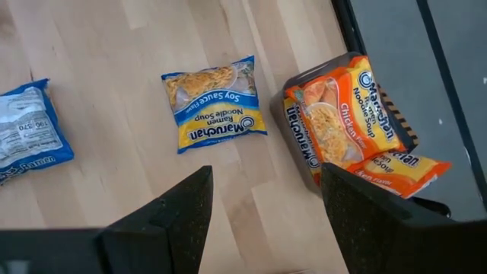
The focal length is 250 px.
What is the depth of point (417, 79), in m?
1.427
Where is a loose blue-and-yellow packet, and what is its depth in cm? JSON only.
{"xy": [213, 103], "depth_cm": 34.1}
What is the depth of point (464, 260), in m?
0.045
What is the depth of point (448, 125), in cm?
146.3
